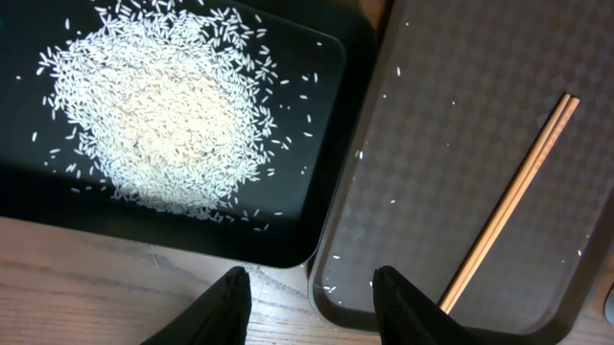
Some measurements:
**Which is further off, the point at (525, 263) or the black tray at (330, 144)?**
point at (525, 263)

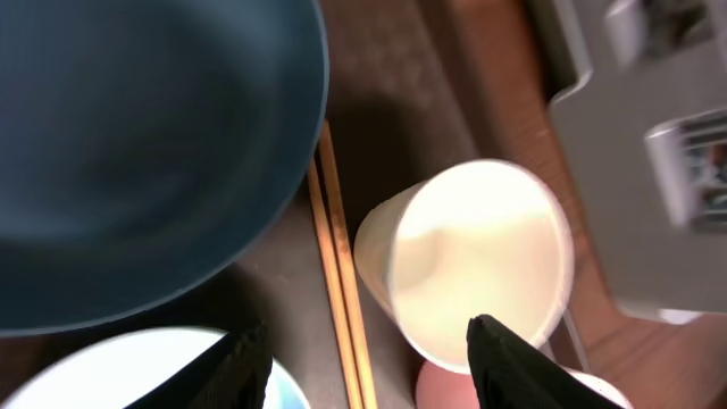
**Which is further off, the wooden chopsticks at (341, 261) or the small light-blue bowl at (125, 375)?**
wooden chopsticks

